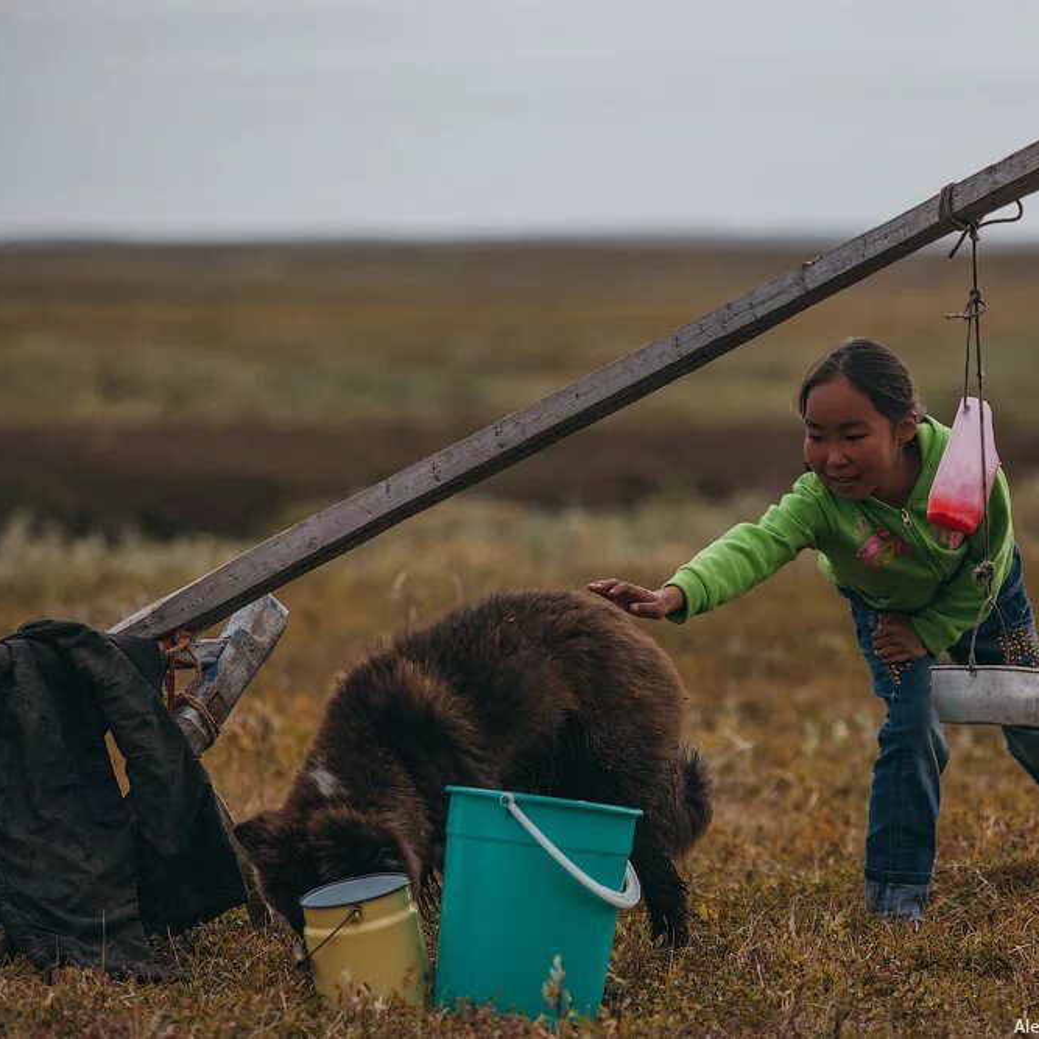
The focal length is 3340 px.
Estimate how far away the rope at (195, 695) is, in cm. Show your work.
Opposite edges: (195, 635), (198, 754)
Real size ~ 39.8 cm
Apparent size = sqrt((198 - 195)**2 + (754 - 635)**2) = 119 px
Distance from the camera = focal length * real size / apparent size = 3340 * 39.8 / 119 = 1117.1 cm
